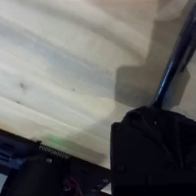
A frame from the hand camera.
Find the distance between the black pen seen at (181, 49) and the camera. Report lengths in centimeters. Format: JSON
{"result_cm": 17.3}
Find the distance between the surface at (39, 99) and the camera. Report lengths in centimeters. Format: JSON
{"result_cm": 22.1}
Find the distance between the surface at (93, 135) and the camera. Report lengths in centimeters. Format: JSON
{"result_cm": 24.9}
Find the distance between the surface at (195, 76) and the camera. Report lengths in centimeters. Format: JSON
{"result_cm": 17.8}
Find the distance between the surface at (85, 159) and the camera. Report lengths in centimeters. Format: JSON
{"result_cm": 28.6}
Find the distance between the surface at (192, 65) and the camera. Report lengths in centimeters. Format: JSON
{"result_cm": 17.2}
